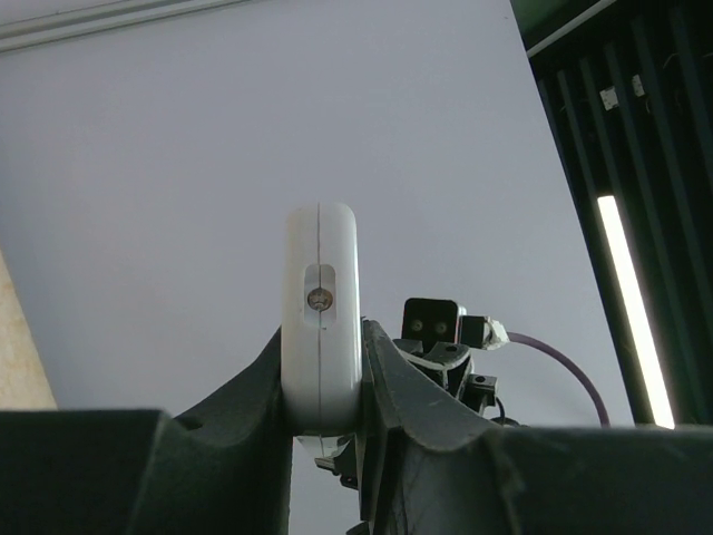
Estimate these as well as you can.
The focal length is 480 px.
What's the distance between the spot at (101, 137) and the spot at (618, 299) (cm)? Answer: 254.4
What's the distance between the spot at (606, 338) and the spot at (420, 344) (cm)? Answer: 74.5
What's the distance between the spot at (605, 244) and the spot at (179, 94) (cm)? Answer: 243.6
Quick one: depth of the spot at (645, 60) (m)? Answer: 2.150
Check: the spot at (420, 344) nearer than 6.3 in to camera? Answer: nope
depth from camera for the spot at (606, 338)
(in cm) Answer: 93.5
